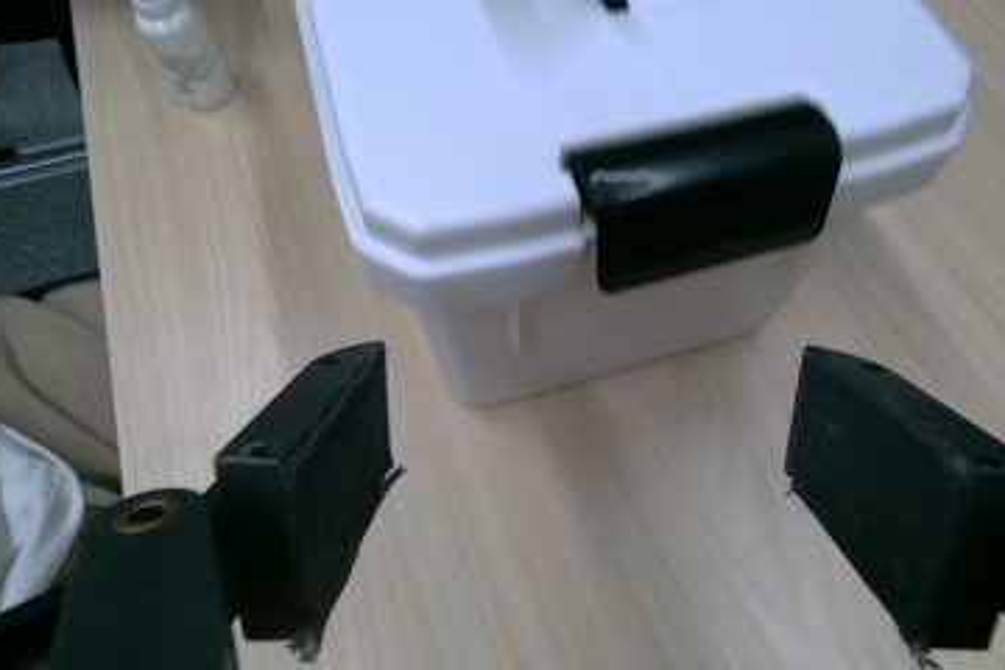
Jaw opening for the black latch located at column 710, row 194, in cm? 3.3
From where this photo was taken, how far away is the bottle located at column 171, row 40, in cm? 30.7
Between the black latch located at column 710, row 194 and the bottle located at column 171, row 40, what's the distance, in cm? 30.1
